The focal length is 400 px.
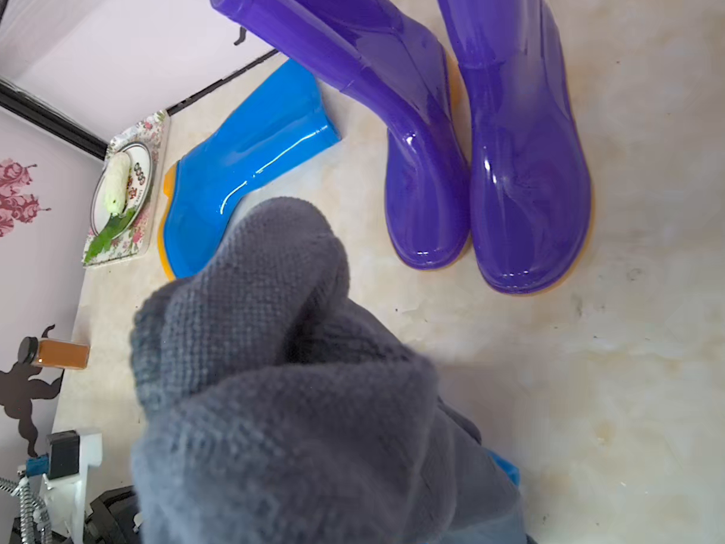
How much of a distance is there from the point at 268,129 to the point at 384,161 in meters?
0.180

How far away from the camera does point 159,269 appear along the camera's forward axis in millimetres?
621

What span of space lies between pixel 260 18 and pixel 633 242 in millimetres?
323

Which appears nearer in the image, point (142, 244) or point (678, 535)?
point (678, 535)

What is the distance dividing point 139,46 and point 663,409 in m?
0.822

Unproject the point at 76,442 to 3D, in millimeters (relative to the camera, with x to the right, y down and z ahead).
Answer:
(-259, 146, 323)

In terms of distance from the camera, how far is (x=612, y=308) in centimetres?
35.8

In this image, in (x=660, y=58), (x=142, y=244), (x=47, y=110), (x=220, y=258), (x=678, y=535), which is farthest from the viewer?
(x=47, y=110)

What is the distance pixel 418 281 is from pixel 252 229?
35.7cm

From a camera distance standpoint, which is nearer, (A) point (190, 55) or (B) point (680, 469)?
(B) point (680, 469)

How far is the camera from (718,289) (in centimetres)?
33.8

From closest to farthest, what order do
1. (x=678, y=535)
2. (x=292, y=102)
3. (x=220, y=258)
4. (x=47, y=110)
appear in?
(x=220, y=258) → (x=678, y=535) → (x=292, y=102) → (x=47, y=110)

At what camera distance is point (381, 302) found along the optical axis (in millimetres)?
435

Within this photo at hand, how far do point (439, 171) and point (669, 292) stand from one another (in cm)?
17.9

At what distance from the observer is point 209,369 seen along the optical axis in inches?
2.56

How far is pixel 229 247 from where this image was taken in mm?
75

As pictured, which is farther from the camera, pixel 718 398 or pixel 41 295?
pixel 41 295

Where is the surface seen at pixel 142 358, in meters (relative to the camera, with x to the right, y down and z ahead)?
(-0.040, 0.015, 0.066)

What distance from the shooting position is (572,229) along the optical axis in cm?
35.3

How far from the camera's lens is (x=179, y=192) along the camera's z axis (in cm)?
55.4

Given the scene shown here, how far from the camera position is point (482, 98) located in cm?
31.0

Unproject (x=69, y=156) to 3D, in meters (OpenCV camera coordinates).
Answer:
(-0.691, -0.255, 0.806)

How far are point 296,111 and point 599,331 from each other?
1.298 feet
